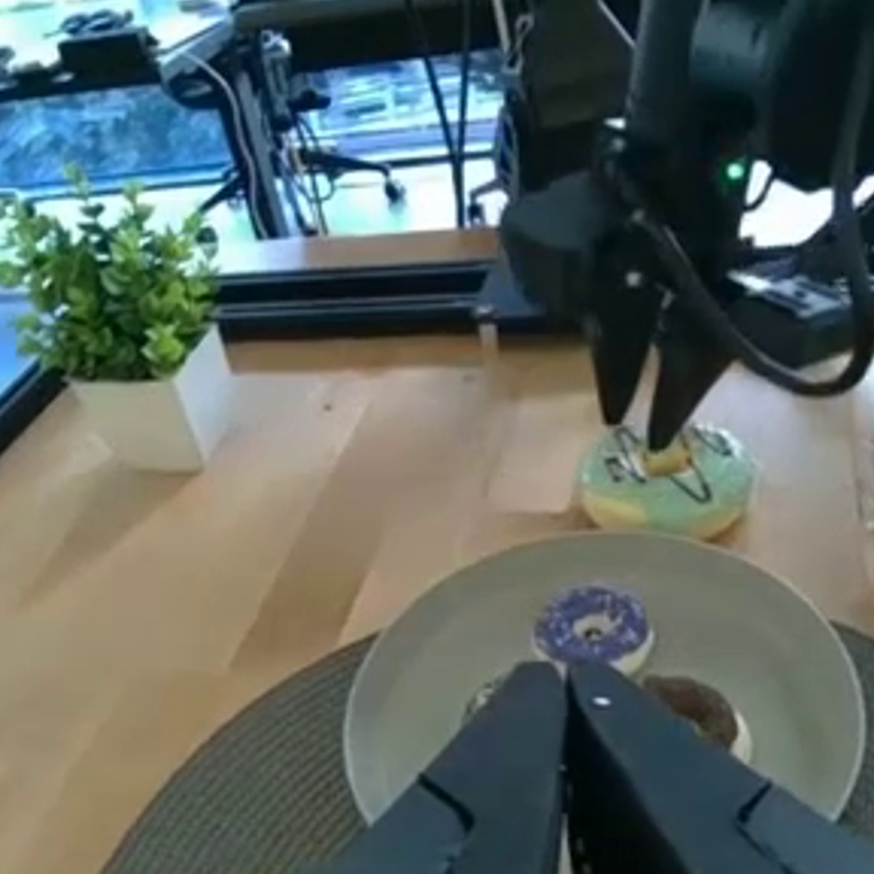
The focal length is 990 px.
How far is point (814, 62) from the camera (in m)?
0.323
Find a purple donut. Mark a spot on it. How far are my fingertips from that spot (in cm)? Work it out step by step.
Where the fingertips would meet: pixel (551, 717), depth ≈ 11.0 cm
Purple donut: pixel (596, 629), depth ≈ 41.7 cm
Ahead = object depth − fingertip depth = 41.7 − 11.0 = 30.7 cm
Right of the fingertips ≈ 4.7 cm
Down from the fingertips ≈ 1.6 cm
Total distance = √(ahead² + right² + down²) = √(30.7² + 4.7² + 1.6²) = 31.1 cm
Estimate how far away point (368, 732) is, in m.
0.398
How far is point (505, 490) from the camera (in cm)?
54.4
